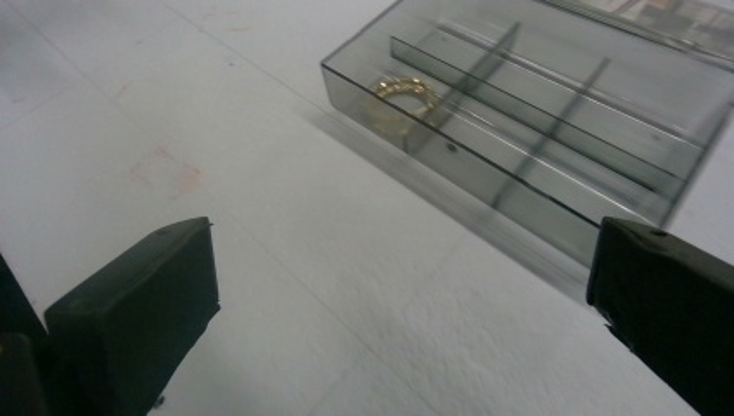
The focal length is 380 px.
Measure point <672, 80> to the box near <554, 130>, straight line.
Approximately 96 millimeters.
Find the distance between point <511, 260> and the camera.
Approximately 193 millimeters.
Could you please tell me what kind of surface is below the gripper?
A white, lightly marked flat surface
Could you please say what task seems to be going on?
The gripper seems to be picking up or placing items around a divided organizer.
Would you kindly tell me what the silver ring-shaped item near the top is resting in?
The ring-shaped item is actually gold-coloured, and it is in a compartment of a clear tray.
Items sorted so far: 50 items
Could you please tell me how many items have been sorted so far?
So far, 50 items have been sorted.
